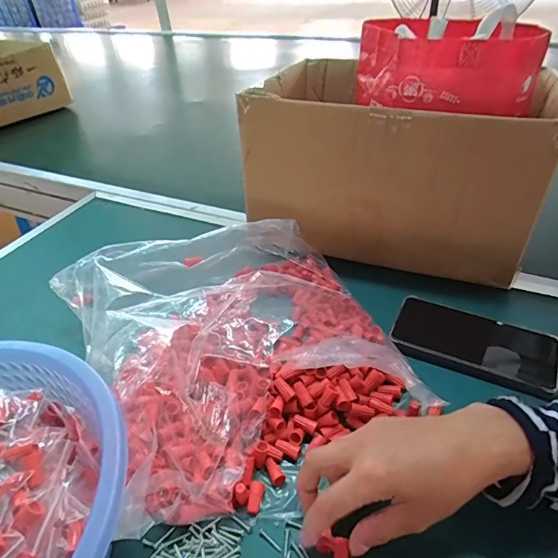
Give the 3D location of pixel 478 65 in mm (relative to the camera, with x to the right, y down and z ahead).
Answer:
(206, -221, 440)

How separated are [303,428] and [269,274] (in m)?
0.20

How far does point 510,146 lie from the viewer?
40.7cm

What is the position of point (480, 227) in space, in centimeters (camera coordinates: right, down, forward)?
(22.8, -5.8, 48.1)

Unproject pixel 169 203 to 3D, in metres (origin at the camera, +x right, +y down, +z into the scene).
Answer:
(-0.186, -0.128, 0.726)

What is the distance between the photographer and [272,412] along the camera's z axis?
0.38m

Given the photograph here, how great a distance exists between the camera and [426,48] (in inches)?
17.24

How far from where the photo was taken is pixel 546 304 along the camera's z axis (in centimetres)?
49.6

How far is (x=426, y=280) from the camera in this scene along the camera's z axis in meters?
0.54

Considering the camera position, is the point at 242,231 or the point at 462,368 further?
the point at 242,231

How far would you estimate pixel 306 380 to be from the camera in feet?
1.33

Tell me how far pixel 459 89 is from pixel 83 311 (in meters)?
0.47

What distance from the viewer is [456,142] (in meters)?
0.43

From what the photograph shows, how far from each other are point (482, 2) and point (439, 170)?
1459mm

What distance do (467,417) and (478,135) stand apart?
0.27 m

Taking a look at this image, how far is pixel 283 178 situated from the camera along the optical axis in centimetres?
52.8

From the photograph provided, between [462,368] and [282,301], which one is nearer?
[462,368]

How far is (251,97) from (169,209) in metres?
0.28

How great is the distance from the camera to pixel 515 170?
41.8 centimetres

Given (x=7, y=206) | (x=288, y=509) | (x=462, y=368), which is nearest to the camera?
(x=288, y=509)

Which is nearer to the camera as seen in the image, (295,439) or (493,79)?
(295,439)

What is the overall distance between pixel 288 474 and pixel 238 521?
54mm

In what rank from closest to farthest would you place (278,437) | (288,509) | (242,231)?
(288,509)
(278,437)
(242,231)
